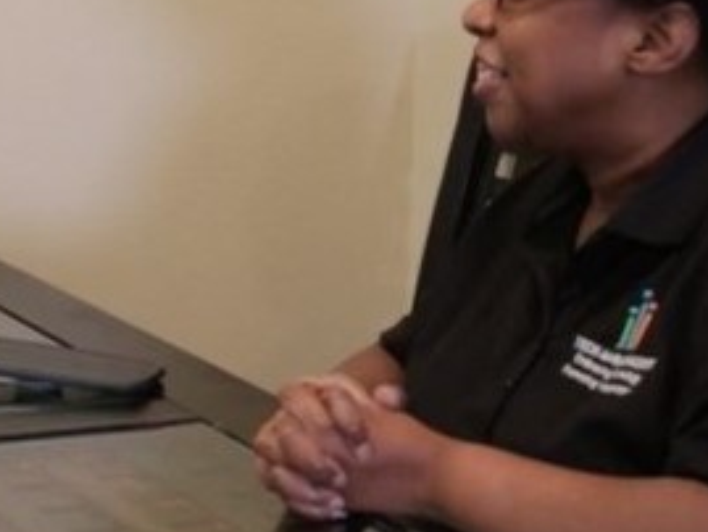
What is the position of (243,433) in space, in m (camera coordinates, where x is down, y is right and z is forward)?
(0.11, -0.07, 1.40)

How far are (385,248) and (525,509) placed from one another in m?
1.36

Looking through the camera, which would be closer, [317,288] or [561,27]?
[561,27]

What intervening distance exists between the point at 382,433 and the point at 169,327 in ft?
4.00

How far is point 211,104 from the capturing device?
2.36 m

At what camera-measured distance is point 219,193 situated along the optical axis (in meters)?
2.39

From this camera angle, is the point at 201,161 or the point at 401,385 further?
the point at 201,161

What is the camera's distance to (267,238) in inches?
95.7

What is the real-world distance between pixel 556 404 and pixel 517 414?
1.3 inches

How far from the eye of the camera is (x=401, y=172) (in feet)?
8.18

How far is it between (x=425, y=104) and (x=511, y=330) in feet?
3.53

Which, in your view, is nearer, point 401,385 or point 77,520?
point 77,520

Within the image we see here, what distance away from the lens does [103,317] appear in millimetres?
1742

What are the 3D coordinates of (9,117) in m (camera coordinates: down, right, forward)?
(-0.15, -0.36, 2.27)

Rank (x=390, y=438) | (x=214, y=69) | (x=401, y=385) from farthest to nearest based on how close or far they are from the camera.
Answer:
1. (x=214, y=69)
2. (x=401, y=385)
3. (x=390, y=438)

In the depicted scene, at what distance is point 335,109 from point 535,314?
1056 mm

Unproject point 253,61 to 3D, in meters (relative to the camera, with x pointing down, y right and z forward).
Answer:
(-0.22, -0.11, 2.37)

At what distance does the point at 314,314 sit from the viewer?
2.48 metres

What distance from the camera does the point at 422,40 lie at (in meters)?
2.45

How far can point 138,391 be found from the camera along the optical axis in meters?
1.47

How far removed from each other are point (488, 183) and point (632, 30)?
438 millimetres

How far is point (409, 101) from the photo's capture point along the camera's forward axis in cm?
248

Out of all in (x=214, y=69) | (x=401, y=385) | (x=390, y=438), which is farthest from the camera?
(x=214, y=69)
